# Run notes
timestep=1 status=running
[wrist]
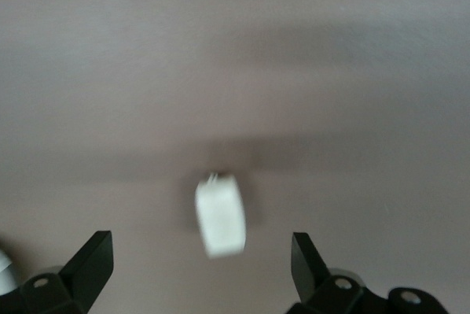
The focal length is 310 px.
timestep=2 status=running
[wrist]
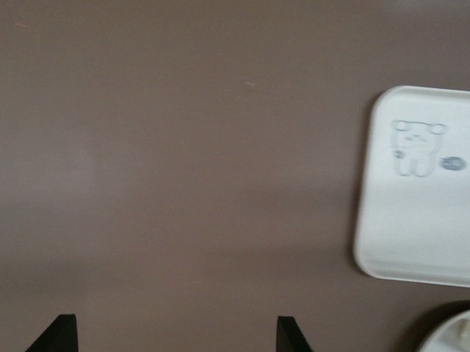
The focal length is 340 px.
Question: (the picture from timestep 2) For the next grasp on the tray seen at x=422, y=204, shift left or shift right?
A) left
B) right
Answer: B) right

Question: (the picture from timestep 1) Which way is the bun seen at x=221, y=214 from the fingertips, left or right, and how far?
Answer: right: 1.0 cm

